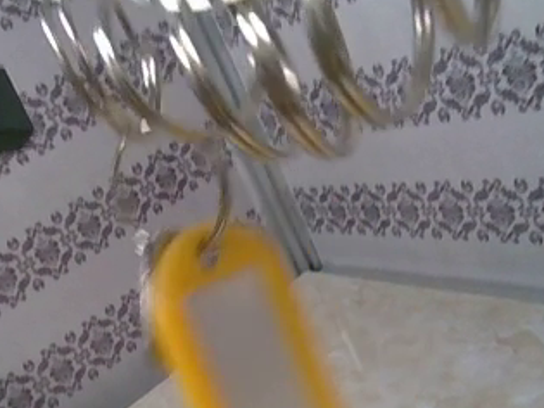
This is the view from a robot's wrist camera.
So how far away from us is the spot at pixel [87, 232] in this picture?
approx. 80.9 cm
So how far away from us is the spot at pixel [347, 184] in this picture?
approx. 84.6 cm
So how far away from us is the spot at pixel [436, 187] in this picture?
approx. 74.2 cm
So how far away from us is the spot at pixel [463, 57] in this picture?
approx. 64.1 cm
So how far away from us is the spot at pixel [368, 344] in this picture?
approx. 70.3 cm
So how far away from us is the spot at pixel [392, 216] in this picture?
approx. 81.2 cm
